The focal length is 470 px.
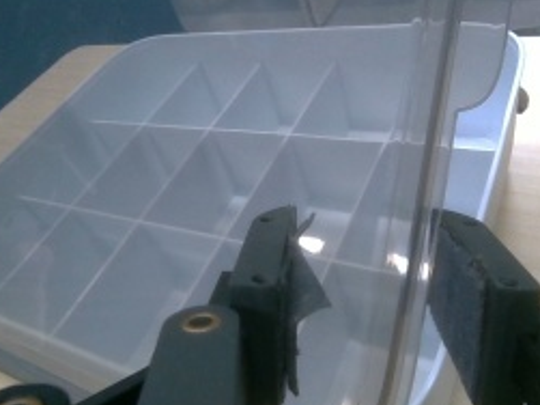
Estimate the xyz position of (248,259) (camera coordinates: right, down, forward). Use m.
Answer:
(-0.004, 0.010, 0.085)

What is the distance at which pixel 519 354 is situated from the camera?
2.74 inches

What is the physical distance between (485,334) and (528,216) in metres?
0.224

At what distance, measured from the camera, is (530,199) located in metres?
0.269

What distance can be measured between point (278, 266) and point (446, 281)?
0.034 metres

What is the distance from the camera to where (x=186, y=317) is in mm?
72

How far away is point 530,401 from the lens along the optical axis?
0.220 feet

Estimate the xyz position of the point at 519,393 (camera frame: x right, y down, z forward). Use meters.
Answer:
(0.040, 0.031, 0.071)

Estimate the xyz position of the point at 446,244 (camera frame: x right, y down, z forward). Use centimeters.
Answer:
(3.5, 0.8, 9.0)

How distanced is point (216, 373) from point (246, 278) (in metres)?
0.020

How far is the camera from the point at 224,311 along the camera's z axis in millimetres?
73

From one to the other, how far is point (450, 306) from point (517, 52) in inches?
8.36

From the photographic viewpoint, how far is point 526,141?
298 mm

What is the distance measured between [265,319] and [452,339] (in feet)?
0.121

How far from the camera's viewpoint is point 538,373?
65 mm

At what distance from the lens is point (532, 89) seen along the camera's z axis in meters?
0.326

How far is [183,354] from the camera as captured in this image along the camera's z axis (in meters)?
0.064
